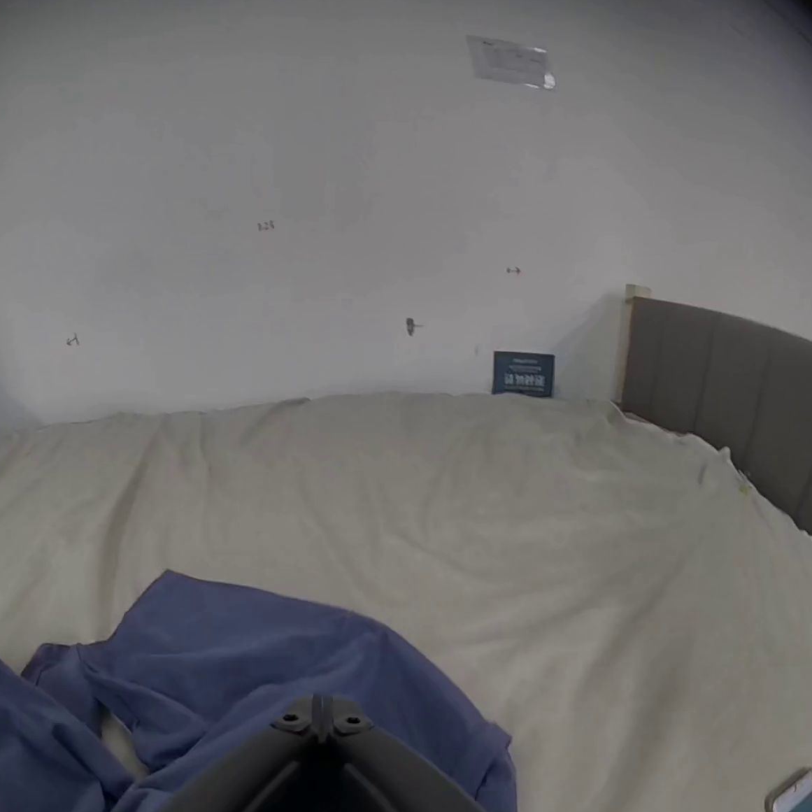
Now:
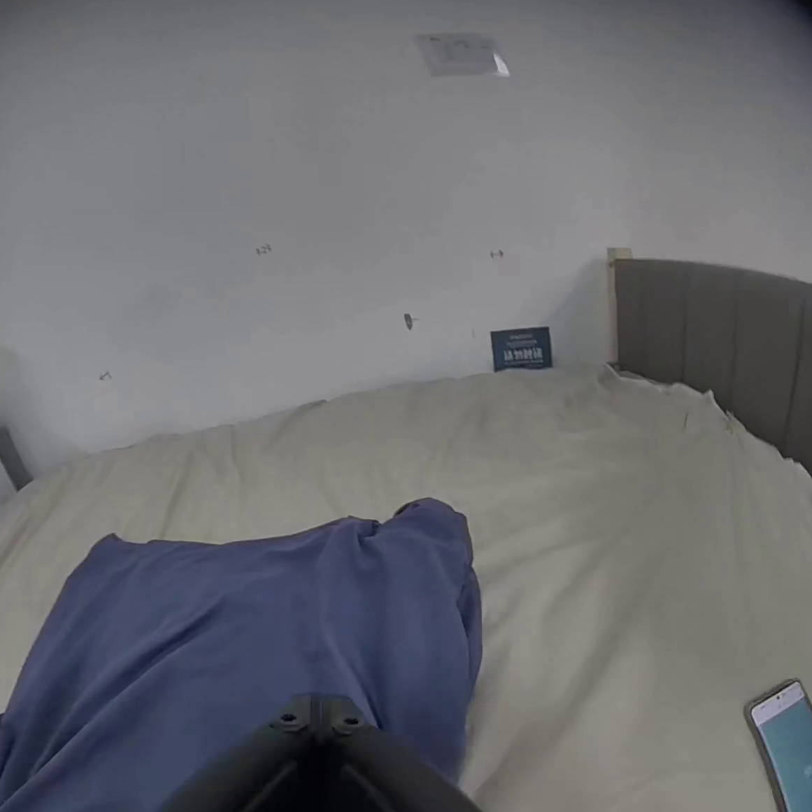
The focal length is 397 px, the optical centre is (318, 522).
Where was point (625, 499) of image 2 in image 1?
[650, 555]
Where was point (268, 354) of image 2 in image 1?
[254, 340]
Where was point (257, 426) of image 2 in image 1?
[232, 417]
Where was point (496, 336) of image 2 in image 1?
[499, 357]
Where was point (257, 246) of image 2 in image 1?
[262, 222]
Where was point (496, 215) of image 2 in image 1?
[520, 232]
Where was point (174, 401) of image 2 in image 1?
[143, 378]
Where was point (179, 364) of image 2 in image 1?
[155, 337]
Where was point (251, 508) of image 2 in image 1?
[219, 513]
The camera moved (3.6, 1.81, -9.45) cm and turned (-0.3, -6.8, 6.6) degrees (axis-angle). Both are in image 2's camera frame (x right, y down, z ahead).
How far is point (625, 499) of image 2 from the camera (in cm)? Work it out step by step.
Match in image 1: (650, 555)
Lens distortion: too large to triangulate
Estimated depth ≈ 38.8 cm
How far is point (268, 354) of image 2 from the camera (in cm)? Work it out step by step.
Match in image 1: (254, 340)
Lens distortion: too large to triangulate
Estimated depth ≈ 106.4 cm
